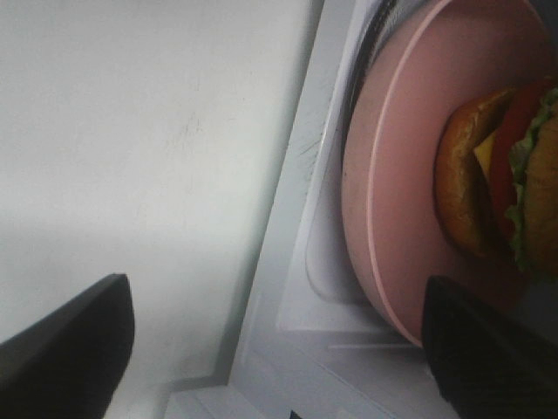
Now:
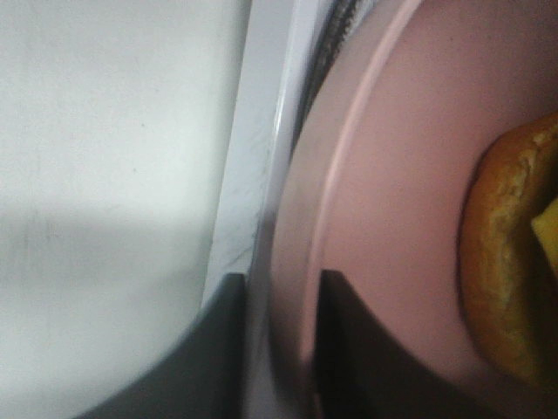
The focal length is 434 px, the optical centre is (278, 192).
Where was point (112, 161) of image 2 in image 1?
[232, 91]
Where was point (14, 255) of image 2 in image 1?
[180, 135]
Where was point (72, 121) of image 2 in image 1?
[216, 64]
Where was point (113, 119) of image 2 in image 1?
[236, 66]
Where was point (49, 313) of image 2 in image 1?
[192, 174]
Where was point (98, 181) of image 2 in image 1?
[224, 101]
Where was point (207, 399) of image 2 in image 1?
on the gripper
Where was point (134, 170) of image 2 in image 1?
[243, 98]
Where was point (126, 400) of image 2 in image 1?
on the gripper
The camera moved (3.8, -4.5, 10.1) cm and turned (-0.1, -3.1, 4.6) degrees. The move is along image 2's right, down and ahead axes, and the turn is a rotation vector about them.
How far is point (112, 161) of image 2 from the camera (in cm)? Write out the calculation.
In image 1: (232, 91)
Lens distortion: small
Without the rotation = (232, 91) rotated by (0.1, 3.1, -4.6) degrees = (248, 94)
Shift in x = 248 - 112 = 136 px
Pixels from centre = 248 - 278 = -30 px
Depth = (focal length × move right - pixels from centre × move ahead) / shift = (434 × 3.8 - (-30) × 10.1) / 136 = (1649.2 - (-303)) / 136 = 1952.2 / 136 = 14.4 cm
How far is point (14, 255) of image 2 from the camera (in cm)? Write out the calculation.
In image 1: (180, 135)
Lens distortion: small
Without the rotation = (180, 135) rotated by (0.1, 3.1, -4.6) degrees = (200, 142)
Shift in x = 200 - 14 = 186 px
Pixels from centre = 200 - 278 = -78 px
Depth = (focal length × move right - pixels from centre × move ahead) / shift = (434 × 3.8 - (-78) × 10.1) / 186 = (1649.2 - (-787.8)) / 186 = 2437 / 186 = 13.1 cm
